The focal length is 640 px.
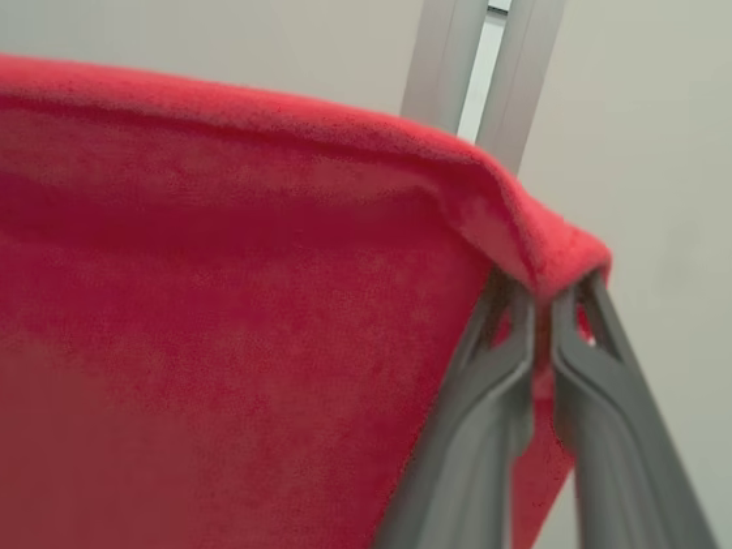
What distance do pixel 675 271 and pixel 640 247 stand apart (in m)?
0.03

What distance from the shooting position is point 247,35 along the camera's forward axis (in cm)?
42.1

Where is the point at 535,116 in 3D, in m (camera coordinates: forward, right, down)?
(0.377, 0.101, -0.096)

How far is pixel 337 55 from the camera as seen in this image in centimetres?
40.5

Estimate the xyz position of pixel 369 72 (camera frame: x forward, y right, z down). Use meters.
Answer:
(0.401, 0.002, -0.125)

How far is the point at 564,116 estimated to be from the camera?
37.3 cm

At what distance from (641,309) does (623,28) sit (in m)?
0.18

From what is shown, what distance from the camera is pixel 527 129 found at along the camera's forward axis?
38.1cm

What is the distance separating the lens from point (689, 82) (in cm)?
34.4

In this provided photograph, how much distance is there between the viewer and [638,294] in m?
0.39

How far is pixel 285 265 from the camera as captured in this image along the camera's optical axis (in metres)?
0.15

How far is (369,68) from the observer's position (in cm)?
40.0

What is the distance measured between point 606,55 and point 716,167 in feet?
0.32

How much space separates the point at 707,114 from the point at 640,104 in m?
0.04

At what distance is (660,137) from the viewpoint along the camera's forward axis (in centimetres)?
35.9

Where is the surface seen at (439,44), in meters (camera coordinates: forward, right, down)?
(0.375, 0.042, -0.137)

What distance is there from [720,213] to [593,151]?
0.290ft
